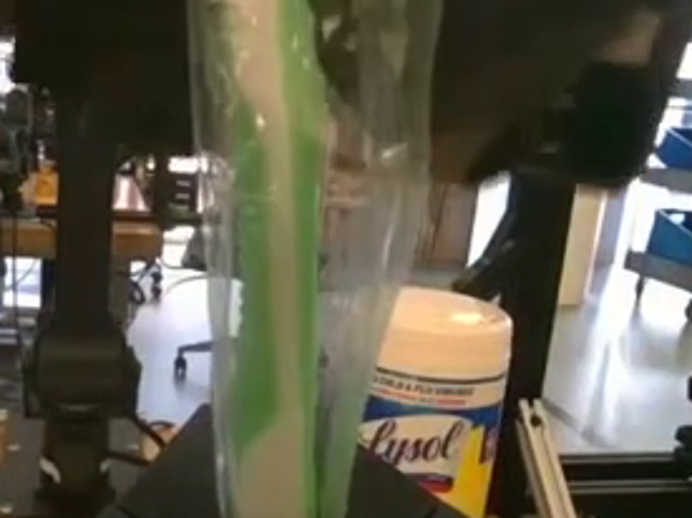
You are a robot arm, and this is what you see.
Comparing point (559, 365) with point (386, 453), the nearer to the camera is point (386, 453).
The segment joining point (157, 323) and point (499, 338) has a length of 129.4 in.
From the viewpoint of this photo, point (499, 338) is 21.2 in away.
